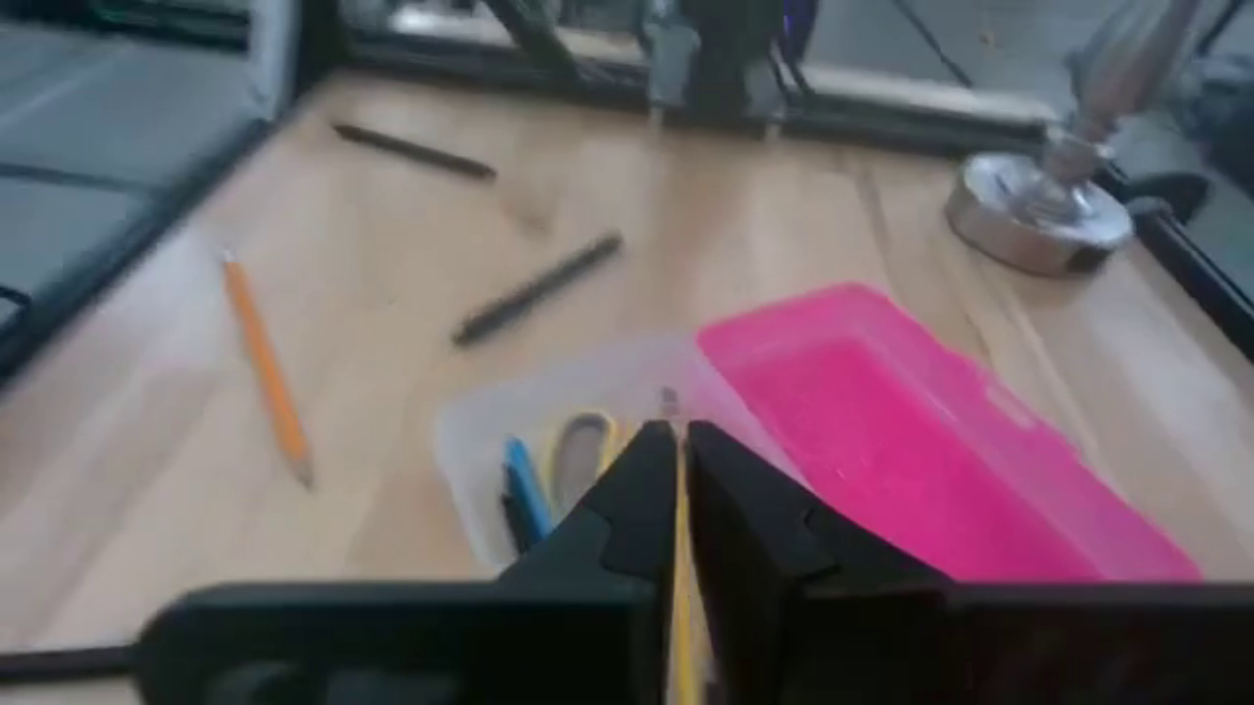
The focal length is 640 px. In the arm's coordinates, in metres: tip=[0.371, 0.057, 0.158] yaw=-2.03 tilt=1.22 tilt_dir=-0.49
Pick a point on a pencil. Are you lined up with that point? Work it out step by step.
Pencil: pixel (289, 437)
Spot straight below the gripper: below the image
Offset right in the image ≈ -0.154 m
Offset up in the image ≈ 0.126 m
Image right, in the arm's axes = (cos(yaw), sin(yaw)) = (cos(-2.03), sin(-2.03)) = (-0.443, -0.896)
Image up, in the arm's axes = (-sin(yaw), cos(yaw)) = (0.896, -0.443)
Move = offset right × image right + offset up × image up = -0.154 × (-0.443, -0.896) + 0.126 × (0.896, -0.443) = (0.181, 0.082) m
New position = tip + move = (0.371, 0.057) + (0.181, 0.082) = (0.552, 0.139) m
Length of the move = √(0.181² + 0.082²) = 0.199 m
Lined up (within 0.02 m)? 0.199 ≥ 0.02, so no
